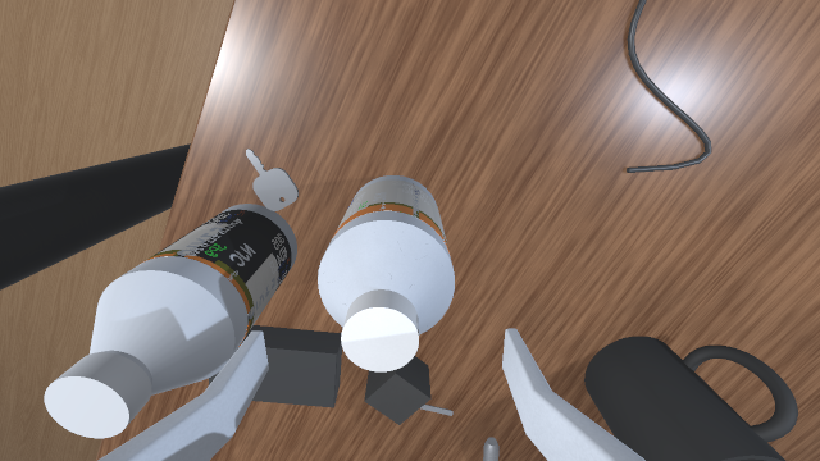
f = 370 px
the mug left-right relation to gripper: Right
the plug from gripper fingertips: 27.5 cm
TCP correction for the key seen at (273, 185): Left: 8.9 cm and up: 3.0 cm
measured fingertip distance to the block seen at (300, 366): 18.4 cm
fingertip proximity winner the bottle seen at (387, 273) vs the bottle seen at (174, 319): The bottle seen at (387, 273)
